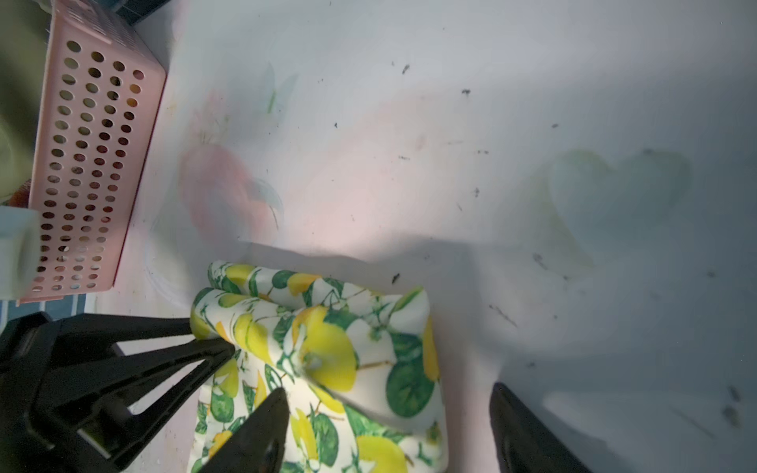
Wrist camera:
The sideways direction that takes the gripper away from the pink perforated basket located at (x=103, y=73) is right.
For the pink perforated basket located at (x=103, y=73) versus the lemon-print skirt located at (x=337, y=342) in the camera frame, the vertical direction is up.
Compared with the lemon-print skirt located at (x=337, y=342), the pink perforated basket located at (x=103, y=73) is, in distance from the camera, farther.
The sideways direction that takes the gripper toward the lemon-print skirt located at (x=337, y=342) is left.
